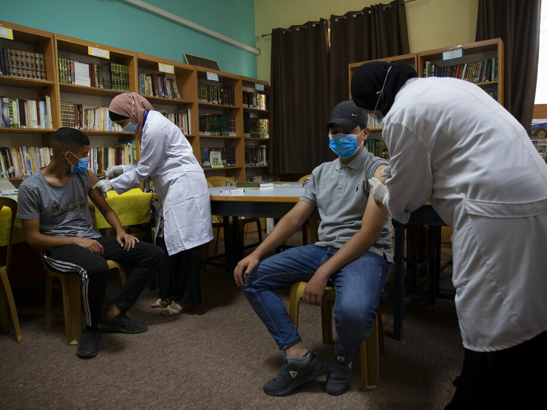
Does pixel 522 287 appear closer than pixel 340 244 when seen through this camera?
Yes

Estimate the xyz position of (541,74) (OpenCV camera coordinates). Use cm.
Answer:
(272, -132, 394)

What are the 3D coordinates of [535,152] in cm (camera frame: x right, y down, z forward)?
(65, -13, 96)

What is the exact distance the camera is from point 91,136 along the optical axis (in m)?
3.61

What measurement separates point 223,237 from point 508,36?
3628 mm

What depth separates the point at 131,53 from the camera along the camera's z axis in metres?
3.55

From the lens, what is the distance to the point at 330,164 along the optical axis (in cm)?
178

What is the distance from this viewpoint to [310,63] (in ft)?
16.3

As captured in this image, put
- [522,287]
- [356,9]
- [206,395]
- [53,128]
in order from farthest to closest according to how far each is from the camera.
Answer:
[356,9], [53,128], [206,395], [522,287]

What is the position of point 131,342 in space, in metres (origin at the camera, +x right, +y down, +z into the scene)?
(-0.72, 0.70, 1.99)

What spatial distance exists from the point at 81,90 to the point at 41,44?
17.1 inches

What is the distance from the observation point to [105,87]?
11.5 ft

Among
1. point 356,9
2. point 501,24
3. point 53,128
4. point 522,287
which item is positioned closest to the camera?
point 522,287

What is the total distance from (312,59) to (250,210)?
327cm

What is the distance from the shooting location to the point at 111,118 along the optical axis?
2281 mm

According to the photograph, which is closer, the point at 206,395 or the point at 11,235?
the point at 206,395

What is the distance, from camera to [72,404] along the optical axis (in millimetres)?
1464

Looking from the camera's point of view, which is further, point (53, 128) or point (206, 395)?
point (53, 128)

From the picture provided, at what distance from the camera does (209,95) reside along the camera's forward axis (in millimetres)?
4527

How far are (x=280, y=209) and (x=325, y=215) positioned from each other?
56 centimetres

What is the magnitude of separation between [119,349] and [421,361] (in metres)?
1.42

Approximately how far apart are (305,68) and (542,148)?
281 cm

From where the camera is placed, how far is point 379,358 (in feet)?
5.73
